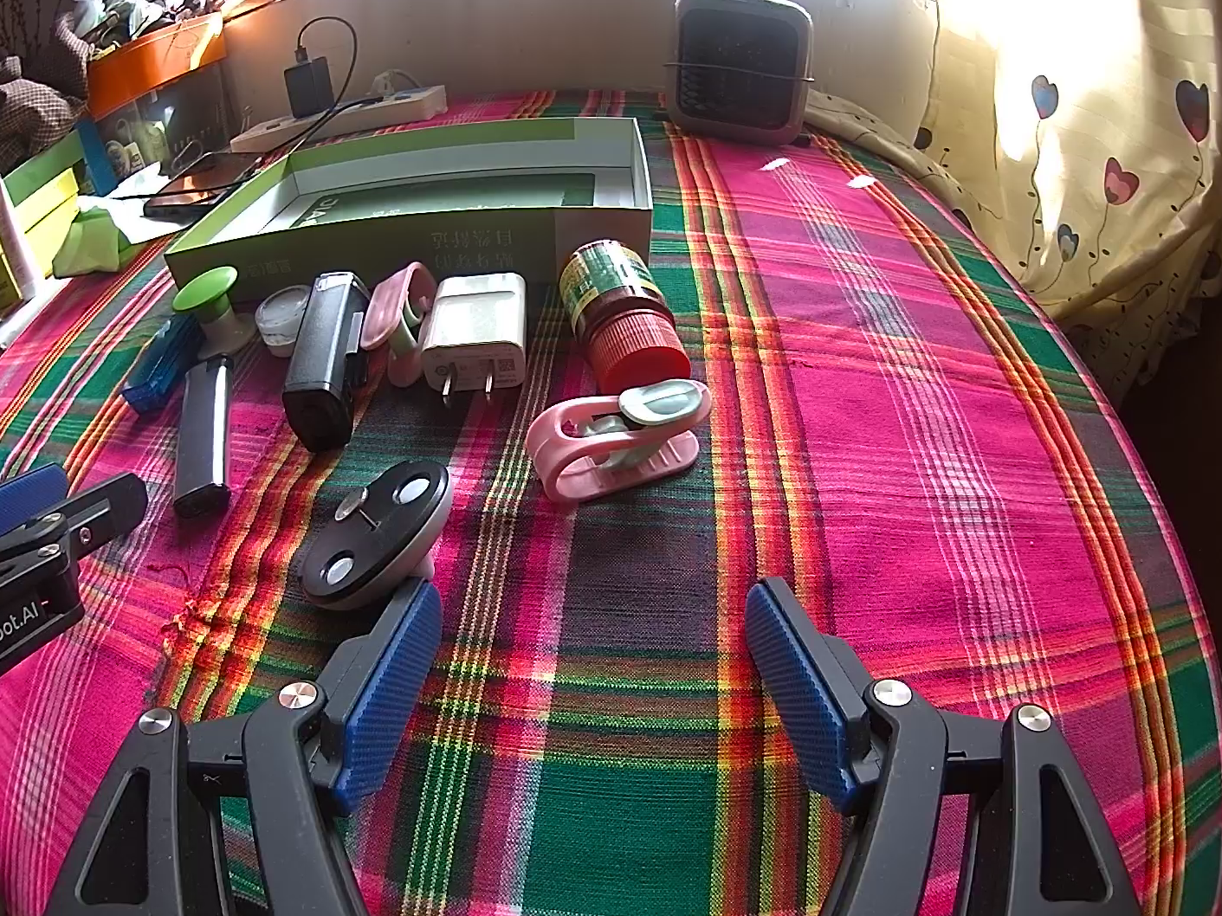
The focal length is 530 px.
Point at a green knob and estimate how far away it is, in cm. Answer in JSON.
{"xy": [204, 293], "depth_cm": 17.3}
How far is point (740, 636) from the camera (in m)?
0.12
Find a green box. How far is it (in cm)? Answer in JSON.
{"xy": [445, 184], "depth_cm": 29.5}
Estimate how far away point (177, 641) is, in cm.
11.0
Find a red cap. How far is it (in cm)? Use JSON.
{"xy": [637, 348], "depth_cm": 14.4}
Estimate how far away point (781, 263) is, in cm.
23.0
